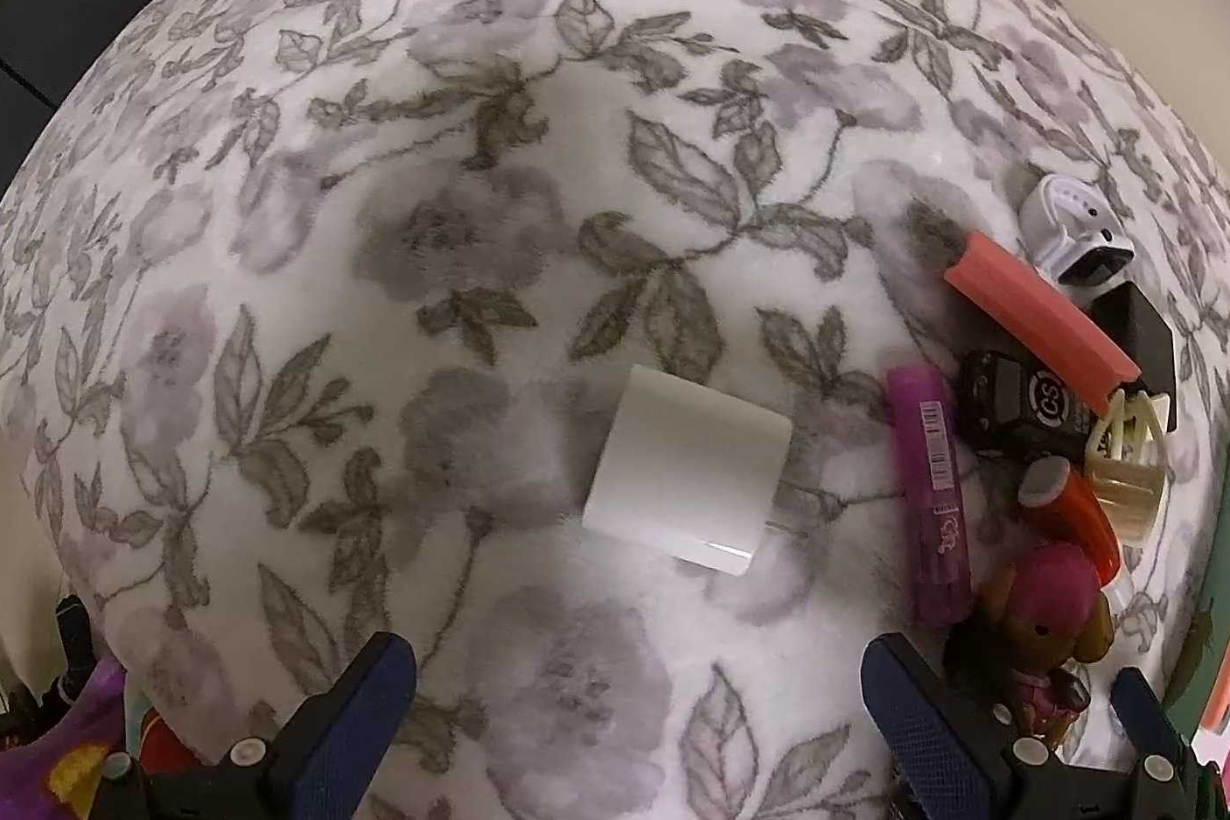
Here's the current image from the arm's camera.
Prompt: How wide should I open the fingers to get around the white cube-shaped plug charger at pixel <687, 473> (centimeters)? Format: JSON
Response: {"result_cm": 4.1}

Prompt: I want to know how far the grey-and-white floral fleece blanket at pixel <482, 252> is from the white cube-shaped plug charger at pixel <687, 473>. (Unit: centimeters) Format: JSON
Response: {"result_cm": 9.6}

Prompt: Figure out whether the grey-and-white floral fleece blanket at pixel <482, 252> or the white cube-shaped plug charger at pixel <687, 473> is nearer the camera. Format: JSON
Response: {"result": "white cube-shaped plug charger"}

